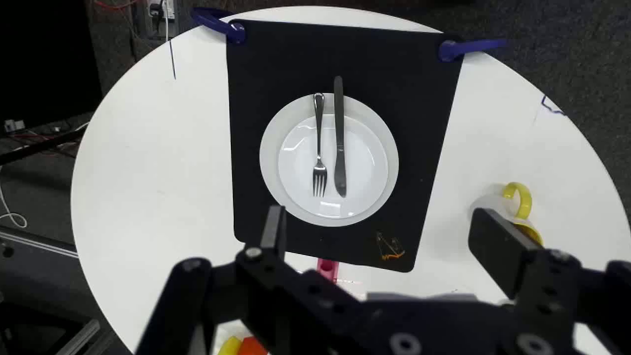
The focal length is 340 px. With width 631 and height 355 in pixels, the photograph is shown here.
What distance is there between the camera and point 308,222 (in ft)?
2.196

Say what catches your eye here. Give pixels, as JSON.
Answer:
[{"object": "mug", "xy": [486, 203]}]

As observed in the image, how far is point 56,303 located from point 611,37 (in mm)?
3017

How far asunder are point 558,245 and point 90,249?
3.298ft

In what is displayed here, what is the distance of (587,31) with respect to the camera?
1.064 meters

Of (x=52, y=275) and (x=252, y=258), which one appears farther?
(x=52, y=275)

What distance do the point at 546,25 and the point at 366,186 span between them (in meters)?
0.939

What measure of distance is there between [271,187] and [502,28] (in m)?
0.975

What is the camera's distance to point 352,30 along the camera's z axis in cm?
51.9

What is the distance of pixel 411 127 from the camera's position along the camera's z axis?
55.7 cm

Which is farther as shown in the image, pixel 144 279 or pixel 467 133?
pixel 144 279

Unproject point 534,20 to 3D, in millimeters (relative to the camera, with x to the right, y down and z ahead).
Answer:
(689, -495, 1079)

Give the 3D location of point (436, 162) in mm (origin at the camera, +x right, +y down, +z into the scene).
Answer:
(202, -26, 571)

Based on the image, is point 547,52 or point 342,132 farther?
point 547,52

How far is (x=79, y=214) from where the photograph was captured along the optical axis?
79.9 centimetres

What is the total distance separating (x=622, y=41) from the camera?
1.055 metres

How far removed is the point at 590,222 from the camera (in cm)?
55.6

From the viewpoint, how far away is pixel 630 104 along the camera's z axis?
1.116m
